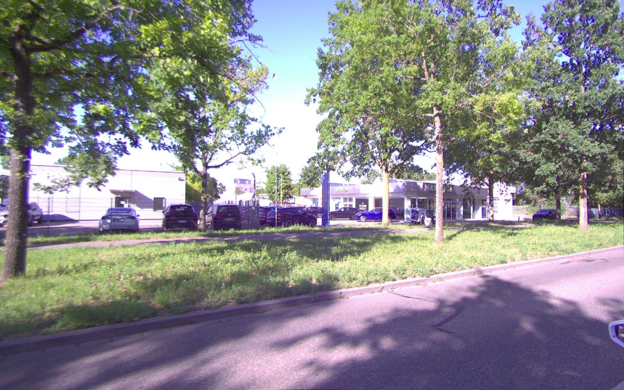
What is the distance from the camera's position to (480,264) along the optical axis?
769 cm

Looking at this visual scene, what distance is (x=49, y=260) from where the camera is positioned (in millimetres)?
6911

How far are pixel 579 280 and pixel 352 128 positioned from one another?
15653 mm

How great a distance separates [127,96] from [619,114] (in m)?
24.1

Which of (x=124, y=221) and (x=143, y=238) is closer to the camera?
(x=143, y=238)

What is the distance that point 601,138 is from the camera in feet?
56.0

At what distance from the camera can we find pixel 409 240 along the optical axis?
1110 cm

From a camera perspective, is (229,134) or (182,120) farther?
(229,134)

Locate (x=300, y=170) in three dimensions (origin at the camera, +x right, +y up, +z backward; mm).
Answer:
(-3031, 5576, -69243)

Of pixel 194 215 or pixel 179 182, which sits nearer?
pixel 194 215

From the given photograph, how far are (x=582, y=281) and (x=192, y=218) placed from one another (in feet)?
57.8

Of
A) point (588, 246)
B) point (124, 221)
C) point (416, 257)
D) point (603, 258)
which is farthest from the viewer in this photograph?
point (124, 221)

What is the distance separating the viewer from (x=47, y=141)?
27.5 ft

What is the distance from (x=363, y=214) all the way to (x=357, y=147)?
57.3 feet

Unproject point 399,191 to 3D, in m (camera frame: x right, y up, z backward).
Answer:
(10.54, 0.72, -39.36)

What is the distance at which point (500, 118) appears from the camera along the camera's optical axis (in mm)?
8958

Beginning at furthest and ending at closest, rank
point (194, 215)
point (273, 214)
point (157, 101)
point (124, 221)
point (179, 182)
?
point (179, 182) > point (273, 214) > point (194, 215) > point (124, 221) > point (157, 101)

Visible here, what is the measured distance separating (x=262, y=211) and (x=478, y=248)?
19972 millimetres

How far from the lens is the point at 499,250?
9.15 m

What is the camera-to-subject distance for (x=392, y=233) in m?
13.6

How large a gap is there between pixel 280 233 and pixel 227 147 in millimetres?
7306

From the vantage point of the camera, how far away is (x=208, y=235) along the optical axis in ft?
41.5

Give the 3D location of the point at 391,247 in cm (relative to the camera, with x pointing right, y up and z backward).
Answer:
(237, -148, -987)
